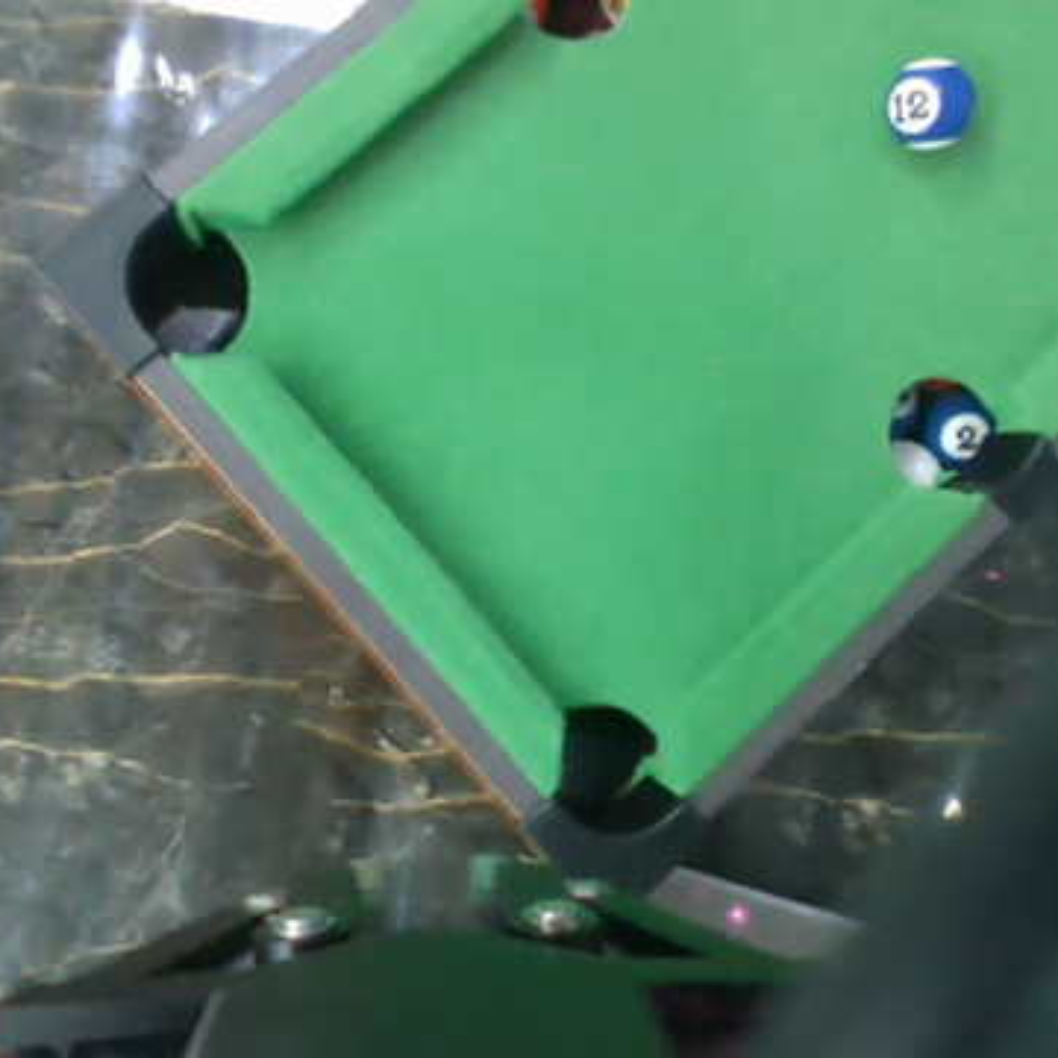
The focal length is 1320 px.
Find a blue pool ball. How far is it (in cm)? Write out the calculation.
Location: (930, 98)
Opposite edges: (931, 60), (931, 148)
Span in the image = 148 - 60 = 88 px
True span ~ 2.5 cm
Depth = focal length * true span / span in the image = 1320 * 2.5 / 88 = 37.5 cm
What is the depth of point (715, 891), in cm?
42.4
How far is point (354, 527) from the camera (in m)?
0.352
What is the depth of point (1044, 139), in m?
0.411
